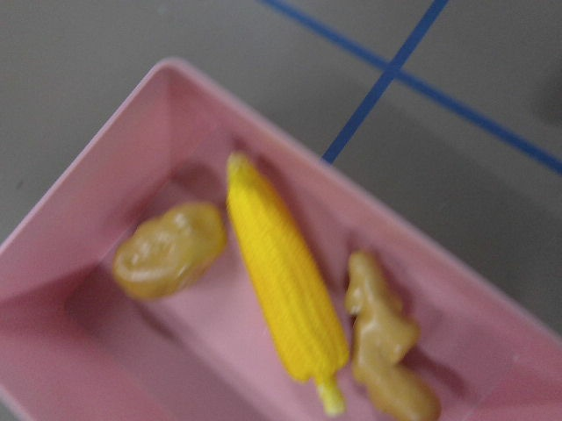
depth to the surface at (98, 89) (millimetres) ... 374
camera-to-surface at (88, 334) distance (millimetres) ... 344
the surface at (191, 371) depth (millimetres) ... 329
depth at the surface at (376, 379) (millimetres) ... 289
